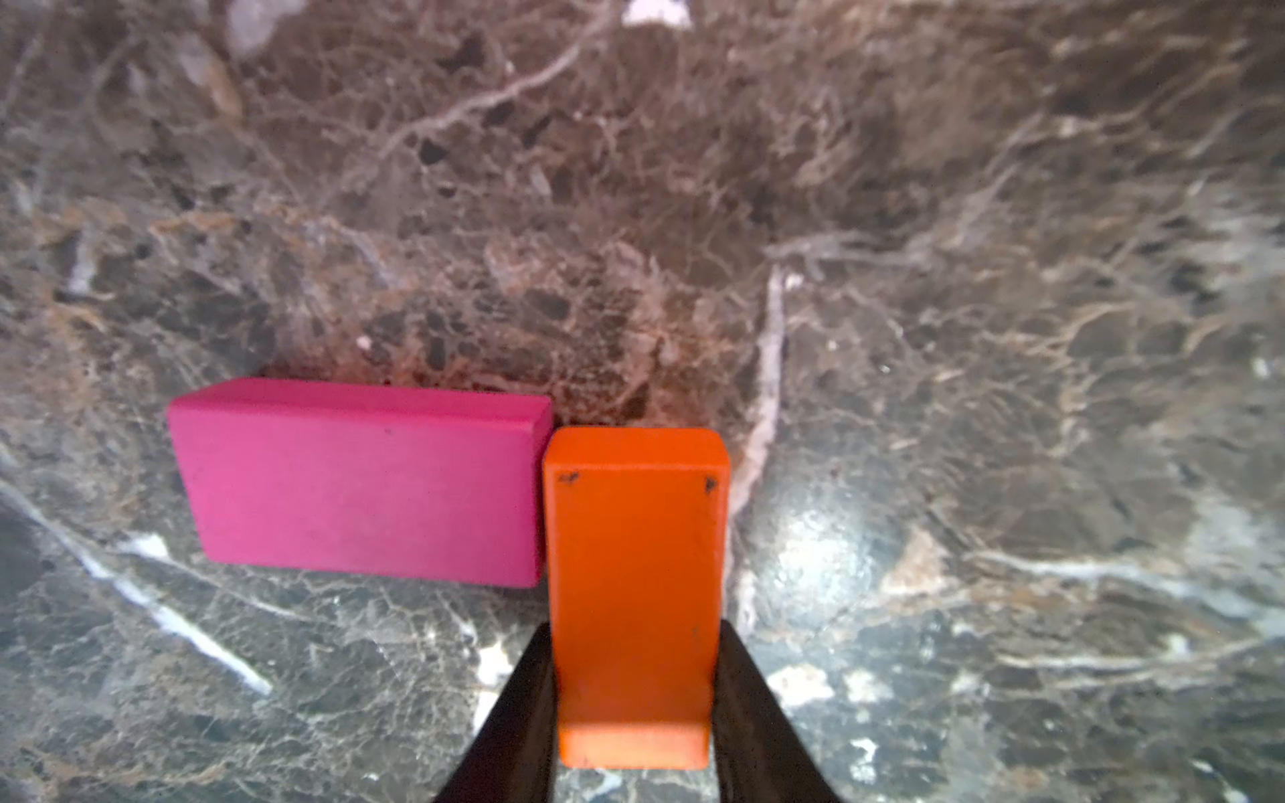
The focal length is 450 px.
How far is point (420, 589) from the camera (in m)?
0.097
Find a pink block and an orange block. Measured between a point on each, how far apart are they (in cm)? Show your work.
Pink block: pixel (332, 478), depth: about 7.3 cm
Orange block: pixel (636, 486), depth: about 7.0 cm
Difference in the image plane: about 4.9 cm
Depth difference = 7.3 - 7.0 = 0.3 cm
Total distance = sqrt(difference in the image plane^2 + depth difference^2) = sqrt(4.9^2 + 0.3^2) = 4.9 cm
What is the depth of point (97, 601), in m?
0.104
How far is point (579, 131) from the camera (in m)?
0.071
